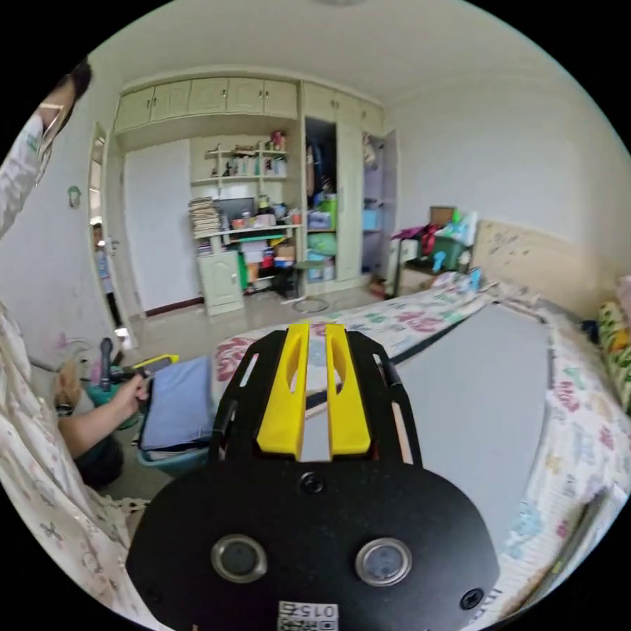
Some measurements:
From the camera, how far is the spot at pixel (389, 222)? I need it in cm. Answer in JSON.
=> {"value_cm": 429.4}
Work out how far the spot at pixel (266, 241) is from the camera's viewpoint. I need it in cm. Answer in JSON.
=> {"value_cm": 393.3}
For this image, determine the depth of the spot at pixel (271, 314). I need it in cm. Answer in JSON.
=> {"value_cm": 349.8}
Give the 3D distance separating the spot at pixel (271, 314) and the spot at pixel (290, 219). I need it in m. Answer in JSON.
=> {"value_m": 1.883}
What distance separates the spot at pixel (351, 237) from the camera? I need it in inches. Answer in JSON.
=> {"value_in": 165.7}
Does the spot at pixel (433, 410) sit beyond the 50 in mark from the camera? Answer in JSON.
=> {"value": false}
